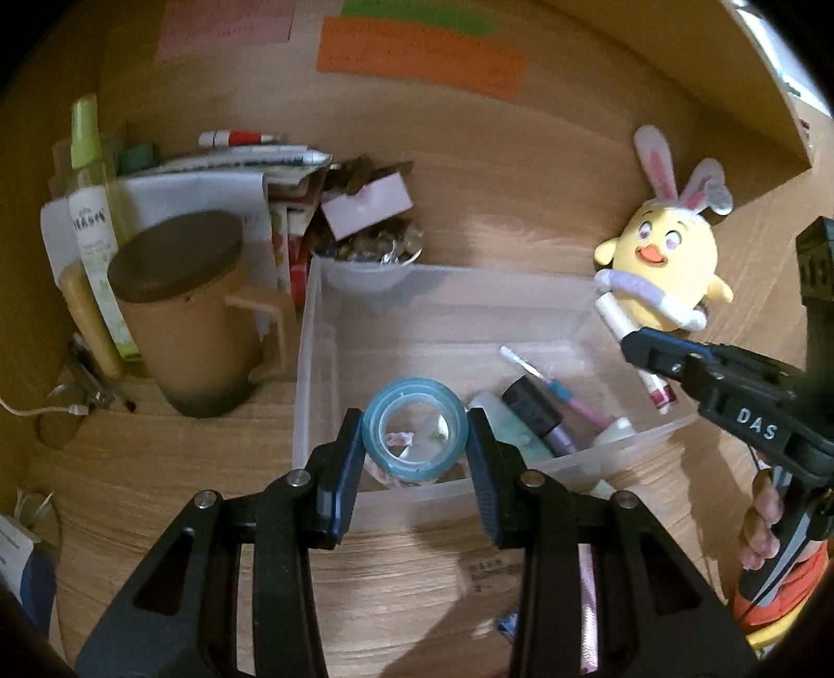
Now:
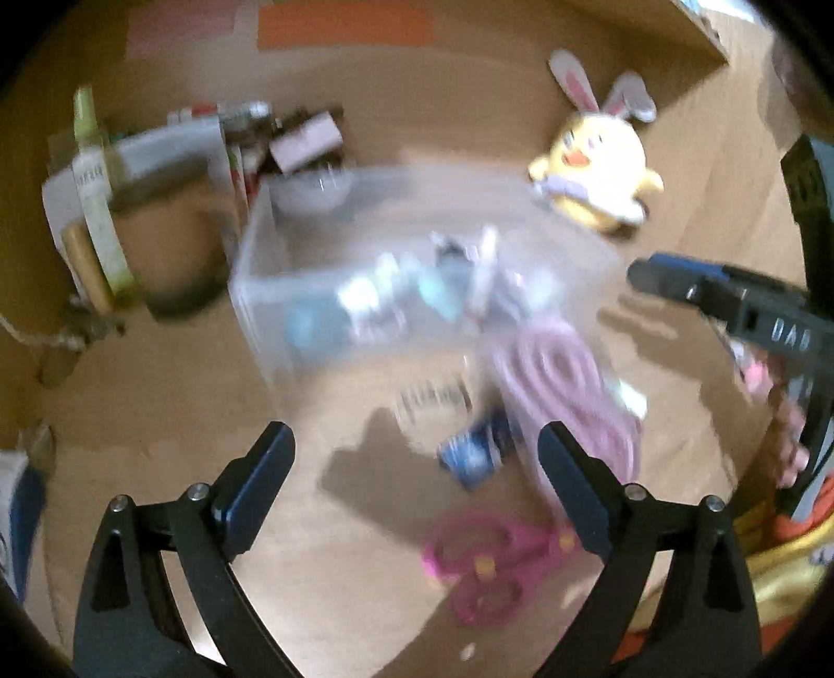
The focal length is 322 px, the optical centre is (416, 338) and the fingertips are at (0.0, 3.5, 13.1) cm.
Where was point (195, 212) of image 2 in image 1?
[229, 305]
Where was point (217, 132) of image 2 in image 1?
[257, 184]
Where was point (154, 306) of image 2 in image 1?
[174, 400]
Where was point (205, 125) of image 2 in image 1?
[243, 170]
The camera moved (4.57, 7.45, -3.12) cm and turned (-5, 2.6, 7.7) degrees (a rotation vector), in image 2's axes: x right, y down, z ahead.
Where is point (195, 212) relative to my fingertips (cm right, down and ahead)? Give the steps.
Same point in image 1: (229, 305)
Lens distortion: too large to triangulate
Depth ~ 17.5 cm
Right of the camera ~ -15.8 cm
Down from the camera ~ -9.0 cm
From the fingertips = (right, down, depth) - fingertips = (-15.8, -9.0, 17.5) - (0.0, 3.5, 13.1) = (-15.8, -12.5, 4.4) cm
Between the fingers? no
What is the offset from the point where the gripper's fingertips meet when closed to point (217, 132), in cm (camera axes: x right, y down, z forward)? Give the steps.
Same point in image 1: (257, 184)
Lens distortion: too large to triangulate
Depth ~ 17.9 cm
Right of the camera ~ -15.9 cm
Down from the camera ~ -16.4 cm
From the fingertips = (right, down, depth) - fingertips = (-15.9, -16.4, 17.9) - (0.0, 3.5, 13.1) = (-15.9, -19.9, 4.8) cm
Between the fingers? no
